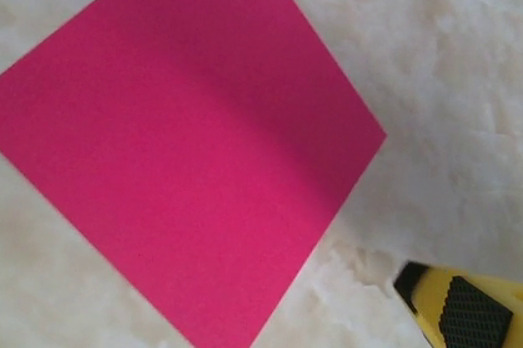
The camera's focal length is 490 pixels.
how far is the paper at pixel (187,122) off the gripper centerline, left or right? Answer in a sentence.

The left/right gap between the gripper fingers and the paper at pixel (187,122) measures 0.009 m to the left.

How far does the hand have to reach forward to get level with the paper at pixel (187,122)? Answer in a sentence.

Along the gripper's pointing direction, the paper at pixel (187,122) lies ahead of the fingertips by 0.163 m.

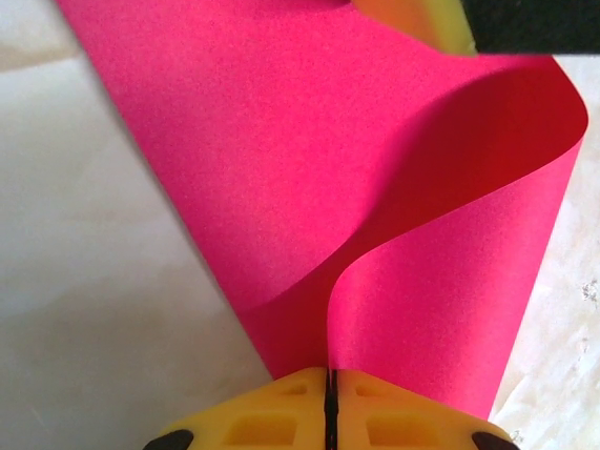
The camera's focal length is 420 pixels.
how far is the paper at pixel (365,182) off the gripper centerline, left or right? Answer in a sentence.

The left/right gap between the gripper fingers and the paper at pixel (365,182) measures 0.007 m to the right.

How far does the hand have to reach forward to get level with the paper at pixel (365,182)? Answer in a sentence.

Along the gripper's pointing direction, the paper at pixel (365,182) lies ahead of the fingertips by 0.019 m.

